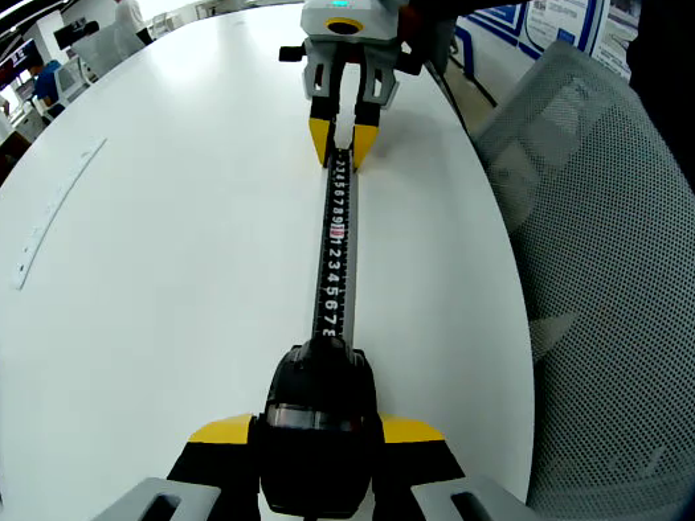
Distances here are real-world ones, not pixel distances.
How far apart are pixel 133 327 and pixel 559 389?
1.194 ft

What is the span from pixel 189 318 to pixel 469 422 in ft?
0.71

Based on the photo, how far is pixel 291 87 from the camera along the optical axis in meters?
0.37

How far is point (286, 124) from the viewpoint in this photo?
0.31 metres

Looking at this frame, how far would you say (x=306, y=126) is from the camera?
0.31 metres

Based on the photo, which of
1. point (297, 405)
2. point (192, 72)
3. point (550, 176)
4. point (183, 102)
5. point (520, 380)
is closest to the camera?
point (297, 405)

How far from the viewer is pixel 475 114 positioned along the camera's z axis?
5.201 feet

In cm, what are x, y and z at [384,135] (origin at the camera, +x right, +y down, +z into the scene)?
(4.4, -14.5, 30.1)

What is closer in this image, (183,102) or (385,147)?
(385,147)

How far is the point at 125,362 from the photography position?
162 mm

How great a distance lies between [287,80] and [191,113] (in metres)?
0.16

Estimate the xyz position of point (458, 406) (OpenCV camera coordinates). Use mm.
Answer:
(78, 98, 163)

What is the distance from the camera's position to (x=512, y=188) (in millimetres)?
270

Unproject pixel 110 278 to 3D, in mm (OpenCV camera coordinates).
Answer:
(-226, 13, 199)

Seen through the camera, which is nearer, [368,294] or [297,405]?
[297,405]

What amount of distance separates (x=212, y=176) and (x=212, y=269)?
0.12m

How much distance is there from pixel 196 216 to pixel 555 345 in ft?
1.15

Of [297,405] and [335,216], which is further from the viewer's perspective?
[335,216]

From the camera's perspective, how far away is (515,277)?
215 mm

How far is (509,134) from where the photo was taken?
0.28 meters

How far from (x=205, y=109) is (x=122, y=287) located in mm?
299

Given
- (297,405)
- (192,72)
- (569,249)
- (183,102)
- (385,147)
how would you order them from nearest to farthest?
1. (297,405)
2. (569,249)
3. (385,147)
4. (183,102)
5. (192,72)

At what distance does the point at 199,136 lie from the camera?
1.000 feet
